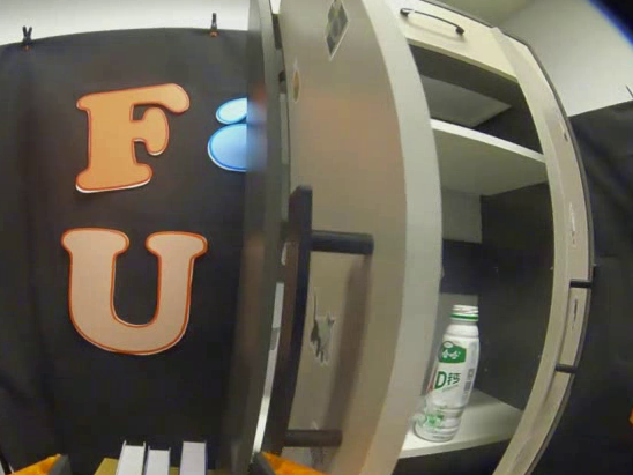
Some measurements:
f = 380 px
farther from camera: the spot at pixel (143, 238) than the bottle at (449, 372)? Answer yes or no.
Yes.
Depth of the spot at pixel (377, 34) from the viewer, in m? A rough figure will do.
About 0.15 m.
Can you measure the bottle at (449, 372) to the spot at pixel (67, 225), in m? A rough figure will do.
About 0.78 m.
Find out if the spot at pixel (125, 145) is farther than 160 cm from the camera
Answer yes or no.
No.
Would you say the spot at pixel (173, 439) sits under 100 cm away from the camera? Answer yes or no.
Yes.
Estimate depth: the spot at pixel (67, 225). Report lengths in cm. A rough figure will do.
About 66 cm.
